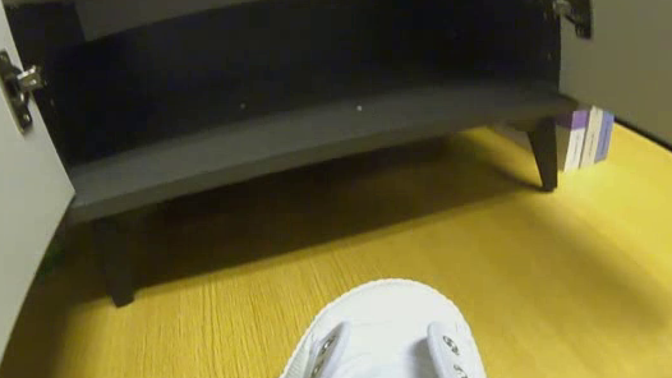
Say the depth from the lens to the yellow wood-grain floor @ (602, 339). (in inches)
~9.9 inches.

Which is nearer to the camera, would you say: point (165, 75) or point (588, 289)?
Point (588, 289).

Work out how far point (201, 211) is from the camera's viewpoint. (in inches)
~17.3 inches.

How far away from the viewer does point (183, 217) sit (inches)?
~17.0 inches.

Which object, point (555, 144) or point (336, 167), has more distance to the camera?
Point (336, 167).

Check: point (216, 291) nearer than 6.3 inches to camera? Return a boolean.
False

